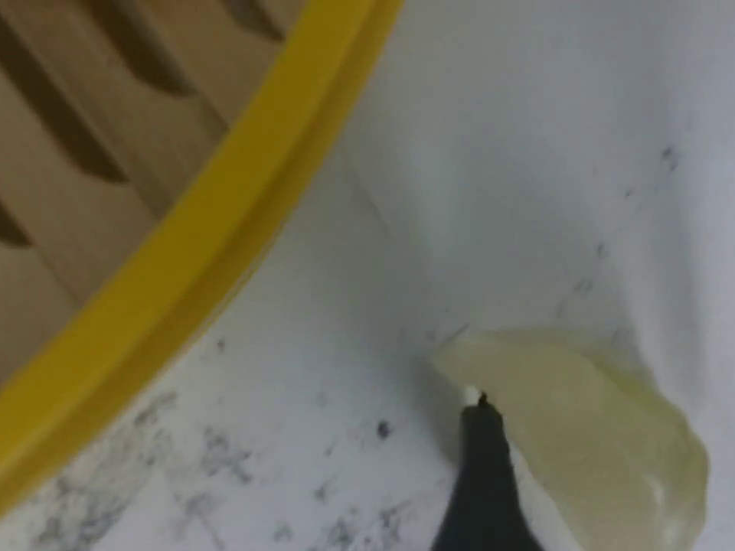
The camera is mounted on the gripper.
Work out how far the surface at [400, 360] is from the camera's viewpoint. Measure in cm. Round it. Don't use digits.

Thirteen centimetres

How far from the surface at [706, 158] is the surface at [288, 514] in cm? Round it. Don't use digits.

Eleven centimetres

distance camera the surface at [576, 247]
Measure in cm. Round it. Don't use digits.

Fourteen centimetres

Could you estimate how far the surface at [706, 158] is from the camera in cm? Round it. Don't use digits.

Fifteen centimetres

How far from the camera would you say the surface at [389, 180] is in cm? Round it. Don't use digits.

Thirteen centimetres

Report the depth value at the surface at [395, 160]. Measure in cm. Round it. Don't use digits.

Thirteen centimetres

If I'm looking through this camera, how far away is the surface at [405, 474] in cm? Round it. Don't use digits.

Thirteen centimetres

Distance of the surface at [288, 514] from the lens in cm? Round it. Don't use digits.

Twelve centimetres

